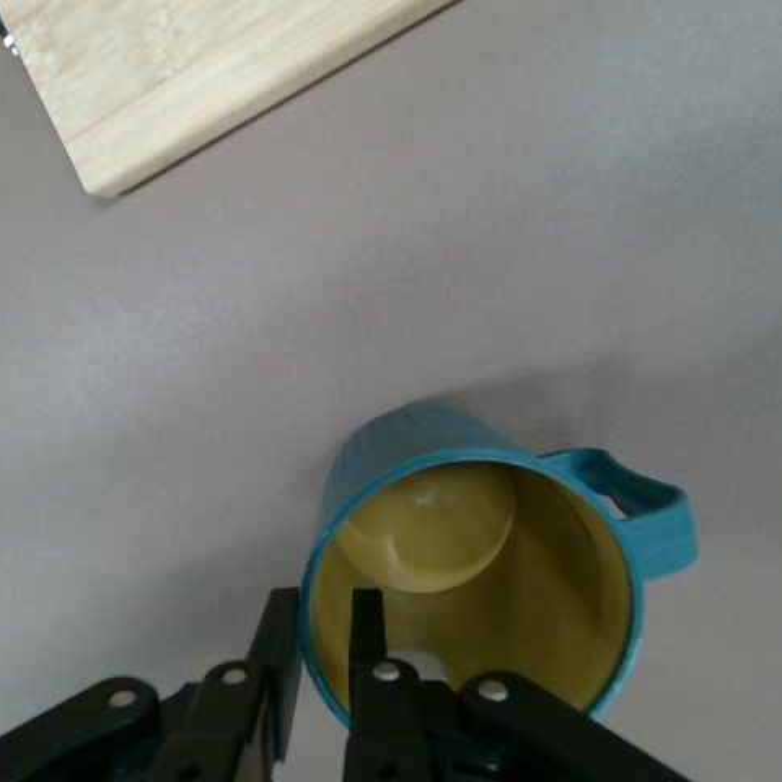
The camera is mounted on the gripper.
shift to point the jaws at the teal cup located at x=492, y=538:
right 5.7 cm / up 0.1 cm
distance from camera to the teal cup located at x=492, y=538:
22.5 cm
